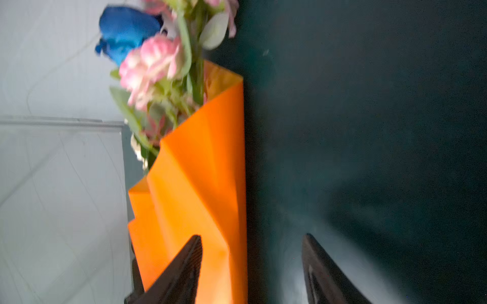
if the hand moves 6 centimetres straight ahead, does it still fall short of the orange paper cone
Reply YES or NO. NO
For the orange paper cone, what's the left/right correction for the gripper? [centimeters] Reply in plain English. The left-right offset of the orange paper cone with respect to the end effector is 4.5 centimetres to the left.
